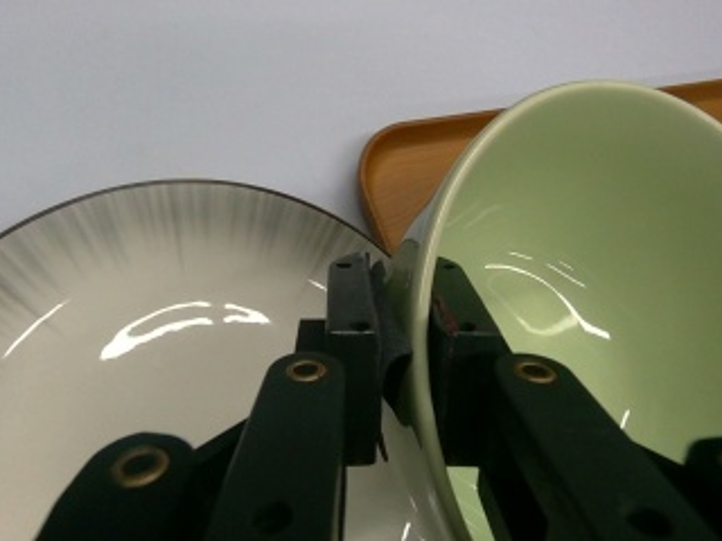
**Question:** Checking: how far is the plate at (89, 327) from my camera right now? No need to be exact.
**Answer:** 162 mm

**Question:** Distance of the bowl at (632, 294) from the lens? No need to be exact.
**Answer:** 141 mm

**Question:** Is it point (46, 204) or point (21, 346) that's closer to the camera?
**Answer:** point (21, 346)

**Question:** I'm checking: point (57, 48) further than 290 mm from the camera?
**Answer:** no

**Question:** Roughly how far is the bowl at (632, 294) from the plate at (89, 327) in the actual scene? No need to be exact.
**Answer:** 171 mm

